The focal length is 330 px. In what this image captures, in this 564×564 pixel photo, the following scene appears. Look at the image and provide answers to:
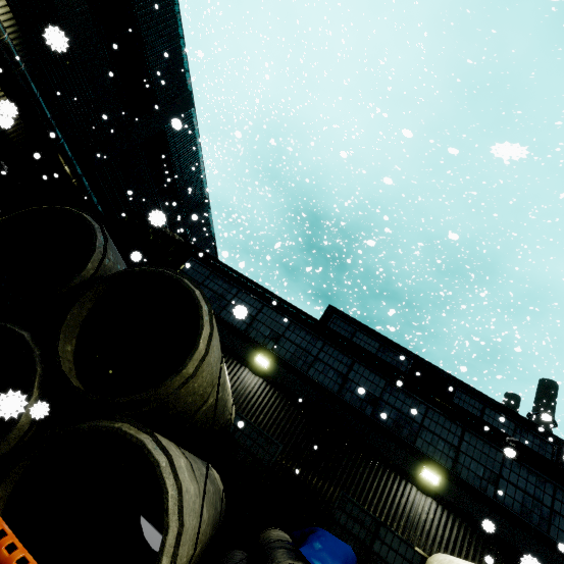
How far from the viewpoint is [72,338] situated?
4.32 m

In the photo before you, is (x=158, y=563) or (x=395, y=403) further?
(x=395, y=403)

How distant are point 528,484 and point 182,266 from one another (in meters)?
13.6

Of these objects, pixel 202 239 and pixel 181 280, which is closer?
pixel 181 280

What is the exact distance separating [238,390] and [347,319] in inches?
277

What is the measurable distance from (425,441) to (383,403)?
1568 mm

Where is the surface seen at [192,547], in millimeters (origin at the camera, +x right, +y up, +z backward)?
(-1062, -3083, -3870)

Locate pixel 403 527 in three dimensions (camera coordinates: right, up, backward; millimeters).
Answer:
(3273, -6686, -9325)

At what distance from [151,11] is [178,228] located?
12.4m

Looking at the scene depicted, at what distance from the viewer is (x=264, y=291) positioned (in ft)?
41.9

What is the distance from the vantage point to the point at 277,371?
11290 millimetres

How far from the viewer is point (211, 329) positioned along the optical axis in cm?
433

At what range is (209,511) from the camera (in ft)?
16.7

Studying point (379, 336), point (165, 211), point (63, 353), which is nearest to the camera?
point (63, 353)

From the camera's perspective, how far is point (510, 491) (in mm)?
10144

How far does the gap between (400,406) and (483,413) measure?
5635 millimetres

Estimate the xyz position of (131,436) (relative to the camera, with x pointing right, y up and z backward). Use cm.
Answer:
(-164, -165, -350)

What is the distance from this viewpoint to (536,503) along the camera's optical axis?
395 inches

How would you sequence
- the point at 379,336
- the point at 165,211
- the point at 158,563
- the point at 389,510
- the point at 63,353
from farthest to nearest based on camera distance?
1. the point at 165,211
2. the point at 379,336
3. the point at 389,510
4. the point at 63,353
5. the point at 158,563

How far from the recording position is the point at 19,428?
3.49m

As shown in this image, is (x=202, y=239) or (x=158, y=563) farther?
(x=202, y=239)

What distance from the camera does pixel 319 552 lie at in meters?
4.83

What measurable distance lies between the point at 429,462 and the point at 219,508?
6.79 meters
